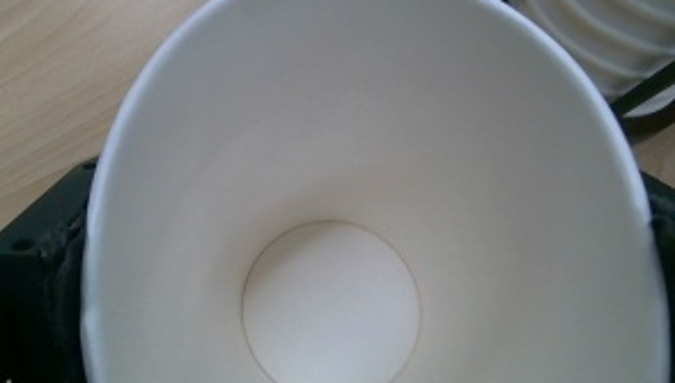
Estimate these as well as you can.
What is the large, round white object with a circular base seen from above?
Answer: A white paper cup
How far away from the viewer does point (547, 58) sit (m)?
Answer: approx. 0.083 meters
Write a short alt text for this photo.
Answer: Looking down into an empty white cup between dark gripper fingers
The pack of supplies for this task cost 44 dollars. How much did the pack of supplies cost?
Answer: The pack of supplies cost 44 dollars.
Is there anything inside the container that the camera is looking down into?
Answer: No, it is empty.
What's the distance to the cup located at (331, 317) from the camera position (m)?
Answer: approx. 0.153 meters
